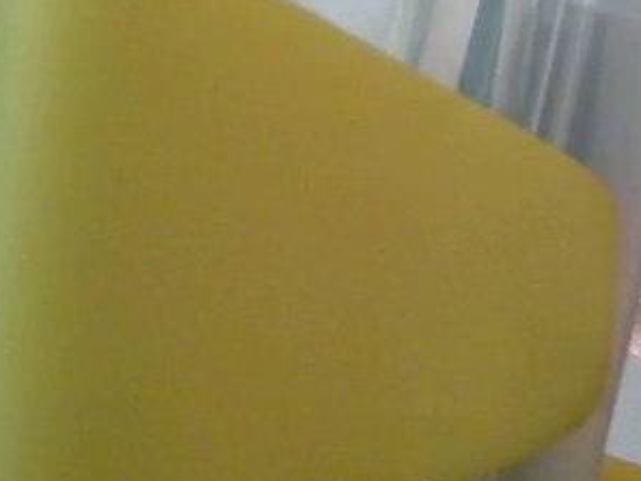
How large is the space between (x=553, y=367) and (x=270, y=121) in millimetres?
25

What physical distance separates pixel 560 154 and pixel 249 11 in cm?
2.3

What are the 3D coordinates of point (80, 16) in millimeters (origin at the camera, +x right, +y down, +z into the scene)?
(-9, -8, 31)

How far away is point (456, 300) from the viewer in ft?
0.144

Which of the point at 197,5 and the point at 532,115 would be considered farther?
the point at 532,115

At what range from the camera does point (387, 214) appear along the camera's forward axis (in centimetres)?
4.0

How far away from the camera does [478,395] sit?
4.6 centimetres

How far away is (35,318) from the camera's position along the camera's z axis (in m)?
0.032

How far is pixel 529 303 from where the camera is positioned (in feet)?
0.158

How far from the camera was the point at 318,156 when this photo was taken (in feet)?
0.124

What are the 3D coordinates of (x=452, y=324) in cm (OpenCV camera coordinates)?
(0.7, 0.4, 4.4)

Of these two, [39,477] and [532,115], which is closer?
[39,477]

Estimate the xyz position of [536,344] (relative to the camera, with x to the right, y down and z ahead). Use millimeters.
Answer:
(12, 6, 49)

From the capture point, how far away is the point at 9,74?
3.1cm

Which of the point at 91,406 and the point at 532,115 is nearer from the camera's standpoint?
the point at 91,406

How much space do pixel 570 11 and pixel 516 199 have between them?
18mm

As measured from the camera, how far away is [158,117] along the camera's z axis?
0.033 meters

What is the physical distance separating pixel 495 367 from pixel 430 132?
1.4 cm

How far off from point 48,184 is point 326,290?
13mm

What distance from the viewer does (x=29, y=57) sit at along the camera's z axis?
0.031 m

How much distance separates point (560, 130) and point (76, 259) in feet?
0.122
